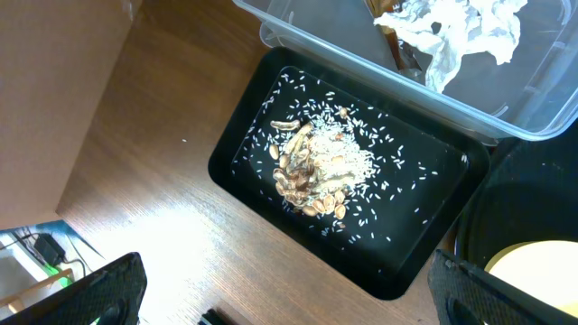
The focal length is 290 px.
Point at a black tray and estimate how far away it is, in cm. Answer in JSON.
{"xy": [380, 261], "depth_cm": 34.0}
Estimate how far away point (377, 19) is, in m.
0.302
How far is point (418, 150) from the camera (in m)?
0.328
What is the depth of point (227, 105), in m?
0.418
